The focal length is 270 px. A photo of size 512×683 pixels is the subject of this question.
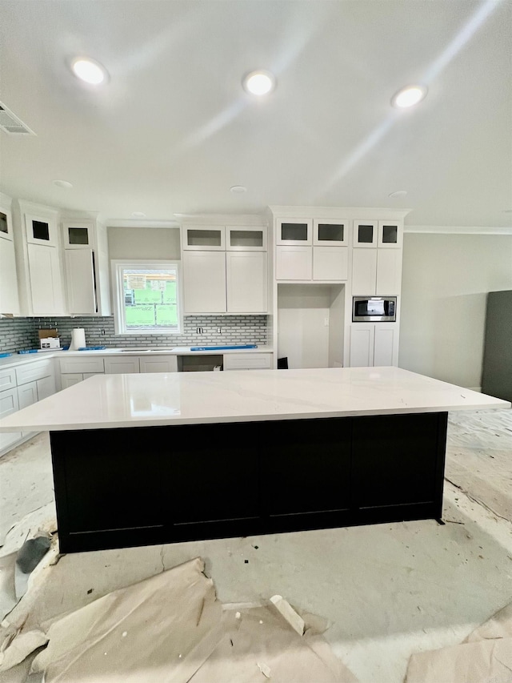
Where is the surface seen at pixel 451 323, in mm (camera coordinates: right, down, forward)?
(3194, -287, 4449)

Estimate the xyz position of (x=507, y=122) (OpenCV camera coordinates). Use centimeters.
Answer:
(173, -151, 187)

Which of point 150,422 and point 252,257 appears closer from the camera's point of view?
point 150,422

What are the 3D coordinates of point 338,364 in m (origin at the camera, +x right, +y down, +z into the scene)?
(1.17, 0.33, 3.85)

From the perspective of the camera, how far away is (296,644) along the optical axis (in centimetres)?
111

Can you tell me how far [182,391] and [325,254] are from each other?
8.88 feet

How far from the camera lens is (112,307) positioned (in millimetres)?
4055

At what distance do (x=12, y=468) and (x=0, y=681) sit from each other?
1.89 meters

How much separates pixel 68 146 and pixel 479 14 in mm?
2625

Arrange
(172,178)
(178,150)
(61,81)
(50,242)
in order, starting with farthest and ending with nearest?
(50,242) → (172,178) → (178,150) → (61,81)

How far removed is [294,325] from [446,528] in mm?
2932

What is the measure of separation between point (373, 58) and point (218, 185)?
5.68ft

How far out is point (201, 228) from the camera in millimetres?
3719

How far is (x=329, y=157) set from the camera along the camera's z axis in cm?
229

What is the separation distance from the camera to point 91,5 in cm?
115

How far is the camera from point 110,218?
3814 millimetres

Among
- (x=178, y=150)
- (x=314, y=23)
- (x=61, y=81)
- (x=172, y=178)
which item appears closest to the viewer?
(x=314, y=23)

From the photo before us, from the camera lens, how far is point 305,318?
420 cm

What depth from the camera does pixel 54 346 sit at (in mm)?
3746

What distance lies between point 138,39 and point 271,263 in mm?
2485

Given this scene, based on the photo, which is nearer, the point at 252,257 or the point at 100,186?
the point at 100,186

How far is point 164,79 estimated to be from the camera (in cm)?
152

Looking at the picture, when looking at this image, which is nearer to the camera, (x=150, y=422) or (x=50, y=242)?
(x=150, y=422)
